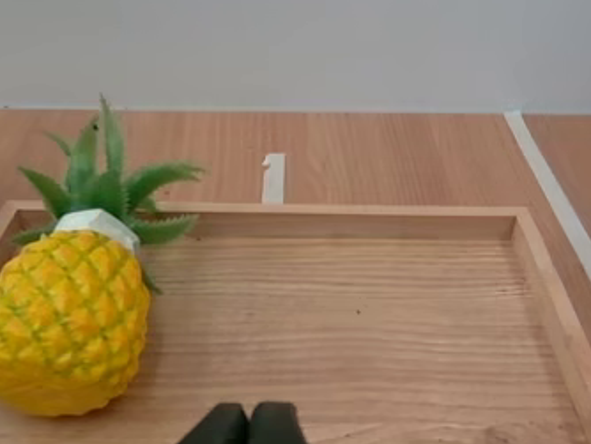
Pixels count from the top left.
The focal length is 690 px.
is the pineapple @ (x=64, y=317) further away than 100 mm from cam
Yes.
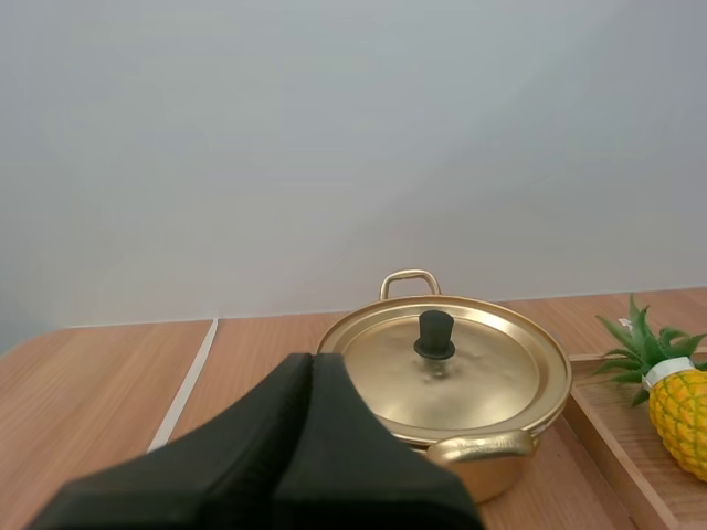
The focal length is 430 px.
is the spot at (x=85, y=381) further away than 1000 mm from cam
No.
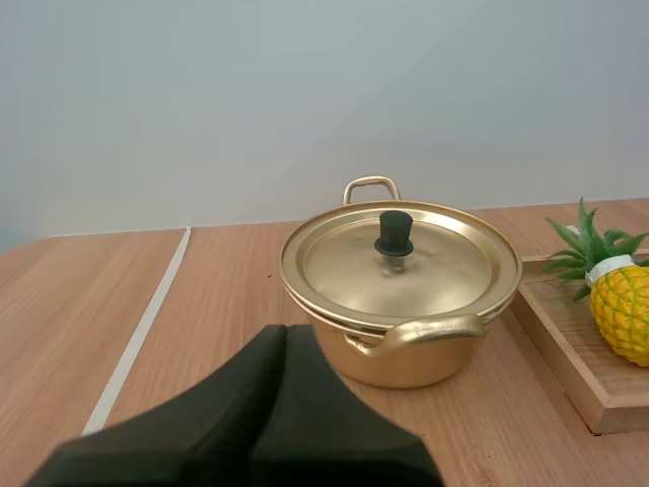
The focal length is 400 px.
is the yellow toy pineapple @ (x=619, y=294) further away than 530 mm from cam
No.
